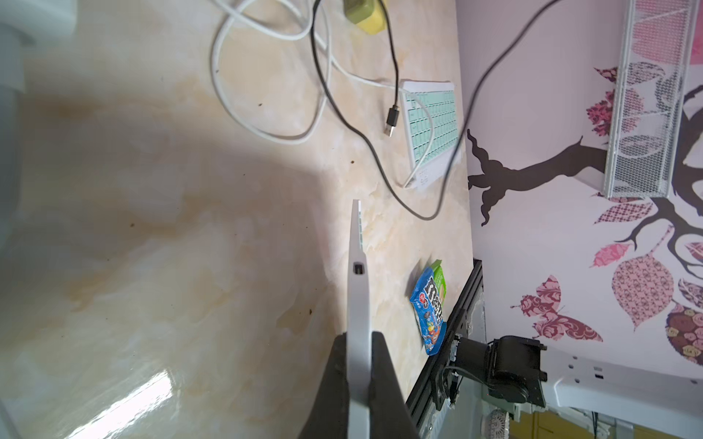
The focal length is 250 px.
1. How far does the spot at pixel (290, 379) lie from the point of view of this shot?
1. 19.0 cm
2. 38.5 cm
1
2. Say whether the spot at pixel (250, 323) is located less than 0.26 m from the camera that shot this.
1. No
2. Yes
2
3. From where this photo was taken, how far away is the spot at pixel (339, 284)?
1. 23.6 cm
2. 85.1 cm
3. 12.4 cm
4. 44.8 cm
1
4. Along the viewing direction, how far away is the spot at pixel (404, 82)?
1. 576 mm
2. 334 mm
2
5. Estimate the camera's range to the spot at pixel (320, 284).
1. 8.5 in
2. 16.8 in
1
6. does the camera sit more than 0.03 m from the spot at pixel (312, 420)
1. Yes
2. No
1
